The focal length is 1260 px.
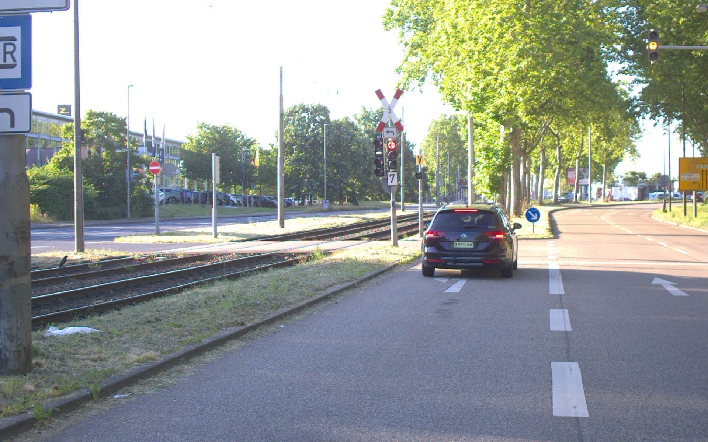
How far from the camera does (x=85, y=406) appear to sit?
8.89m

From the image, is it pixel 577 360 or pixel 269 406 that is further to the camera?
pixel 577 360

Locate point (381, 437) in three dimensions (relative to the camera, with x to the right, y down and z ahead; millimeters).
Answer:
(192, 1425, 8217)

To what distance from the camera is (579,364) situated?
11932mm

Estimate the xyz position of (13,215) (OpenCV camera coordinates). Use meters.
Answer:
(-20.55, -0.08, 76.72)

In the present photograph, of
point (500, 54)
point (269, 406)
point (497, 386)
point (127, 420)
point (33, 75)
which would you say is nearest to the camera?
point (127, 420)

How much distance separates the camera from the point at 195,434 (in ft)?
27.1

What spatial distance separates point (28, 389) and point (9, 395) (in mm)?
236

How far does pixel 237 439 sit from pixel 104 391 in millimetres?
1557

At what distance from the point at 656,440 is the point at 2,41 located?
5.72 m

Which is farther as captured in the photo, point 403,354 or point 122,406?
point 403,354

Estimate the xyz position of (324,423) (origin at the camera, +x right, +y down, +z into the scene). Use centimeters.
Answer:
(-19, 141, 868)

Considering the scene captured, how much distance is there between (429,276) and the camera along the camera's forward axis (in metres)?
25.3

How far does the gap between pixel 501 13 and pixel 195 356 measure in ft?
143

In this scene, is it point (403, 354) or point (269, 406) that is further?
point (403, 354)

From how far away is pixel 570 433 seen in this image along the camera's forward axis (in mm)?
8471

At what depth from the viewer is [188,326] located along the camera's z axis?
13.4m

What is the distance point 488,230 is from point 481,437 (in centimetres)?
1612

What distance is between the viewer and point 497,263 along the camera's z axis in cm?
2431

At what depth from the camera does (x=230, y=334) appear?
13368mm

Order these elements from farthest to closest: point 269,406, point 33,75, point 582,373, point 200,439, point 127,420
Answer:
point 33,75 → point 582,373 → point 269,406 → point 127,420 → point 200,439

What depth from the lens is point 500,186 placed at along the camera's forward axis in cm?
5976

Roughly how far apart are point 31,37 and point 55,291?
1332 cm
